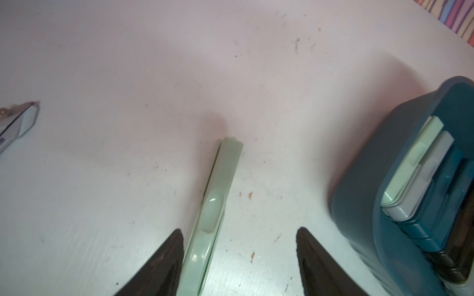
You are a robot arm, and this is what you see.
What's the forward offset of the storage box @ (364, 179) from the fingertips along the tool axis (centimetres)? 8.0 cm
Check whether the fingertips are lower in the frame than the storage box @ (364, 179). yes
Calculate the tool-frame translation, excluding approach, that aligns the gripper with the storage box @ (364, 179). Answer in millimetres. right by 136 mm; down by 22 mm
